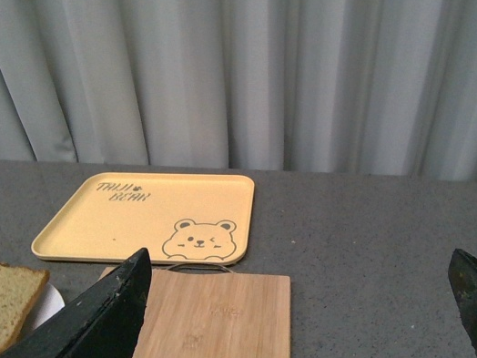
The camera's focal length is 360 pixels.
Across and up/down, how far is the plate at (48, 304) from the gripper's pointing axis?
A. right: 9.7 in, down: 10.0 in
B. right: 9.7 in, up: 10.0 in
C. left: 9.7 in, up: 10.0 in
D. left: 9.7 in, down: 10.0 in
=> D
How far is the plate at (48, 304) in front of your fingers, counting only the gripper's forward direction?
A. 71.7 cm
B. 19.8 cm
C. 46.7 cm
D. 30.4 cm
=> B
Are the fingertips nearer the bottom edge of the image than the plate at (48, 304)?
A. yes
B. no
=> B
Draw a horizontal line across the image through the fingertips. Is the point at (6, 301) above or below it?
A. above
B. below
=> B
